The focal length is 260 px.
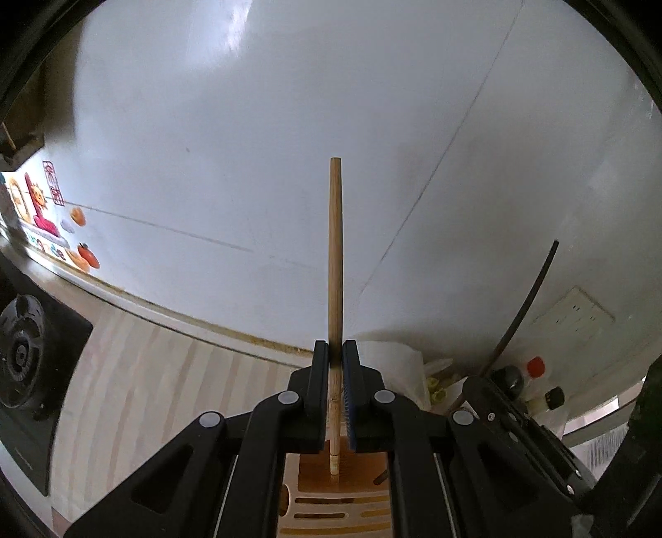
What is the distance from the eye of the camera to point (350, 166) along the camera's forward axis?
15.3 centimetres

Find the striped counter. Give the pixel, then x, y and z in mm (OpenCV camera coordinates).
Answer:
(145,373), at (-292, 144, 295)

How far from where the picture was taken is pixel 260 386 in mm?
355

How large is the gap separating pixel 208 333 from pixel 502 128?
42.3cm

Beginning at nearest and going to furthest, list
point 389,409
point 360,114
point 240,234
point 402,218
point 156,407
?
point 389,409, point 360,114, point 402,218, point 240,234, point 156,407

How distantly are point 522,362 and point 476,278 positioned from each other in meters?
0.214

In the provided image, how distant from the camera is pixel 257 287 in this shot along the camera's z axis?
0.870 feet

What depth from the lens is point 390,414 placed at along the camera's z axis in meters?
0.067

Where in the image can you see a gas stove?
(25, 355)

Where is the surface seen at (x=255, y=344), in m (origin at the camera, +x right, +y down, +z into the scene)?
(-0.116, 0.095, 0.358)

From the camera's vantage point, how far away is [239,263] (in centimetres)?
23.9

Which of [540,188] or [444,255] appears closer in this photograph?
[540,188]

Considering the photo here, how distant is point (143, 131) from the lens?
13.0 centimetres

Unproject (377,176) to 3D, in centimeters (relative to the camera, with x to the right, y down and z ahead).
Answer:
(3.0, -7.0, 15.7)

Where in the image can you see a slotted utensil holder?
(331, 510)

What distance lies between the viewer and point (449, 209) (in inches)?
6.60

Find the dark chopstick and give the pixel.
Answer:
(525, 306)

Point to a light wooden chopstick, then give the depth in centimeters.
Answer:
(334, 256), 12.0 centimeters

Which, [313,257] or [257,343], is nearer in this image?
[313,257]

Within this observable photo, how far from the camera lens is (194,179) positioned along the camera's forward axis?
6.60 inches

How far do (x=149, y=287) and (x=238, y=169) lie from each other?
255mm

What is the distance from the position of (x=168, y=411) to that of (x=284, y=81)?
1.342 feet
